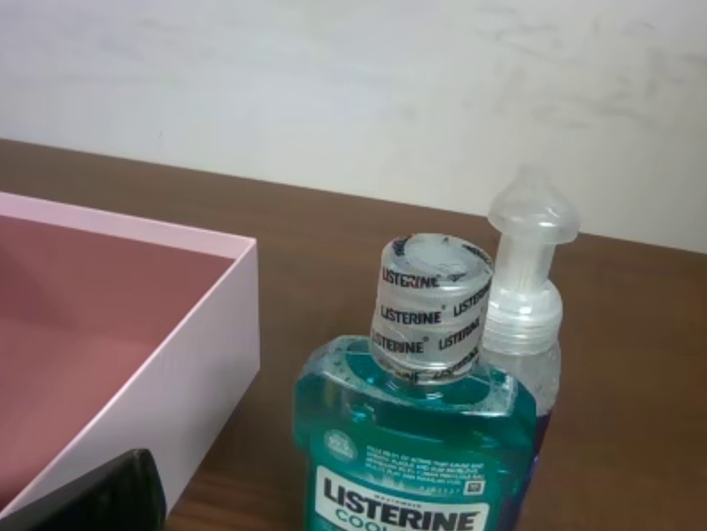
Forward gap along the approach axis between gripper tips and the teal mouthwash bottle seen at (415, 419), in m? 0.058
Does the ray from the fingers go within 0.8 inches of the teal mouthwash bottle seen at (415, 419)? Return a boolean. false
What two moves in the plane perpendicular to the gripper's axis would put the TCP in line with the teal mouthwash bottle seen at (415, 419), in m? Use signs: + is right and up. (-0.007, -0.034)
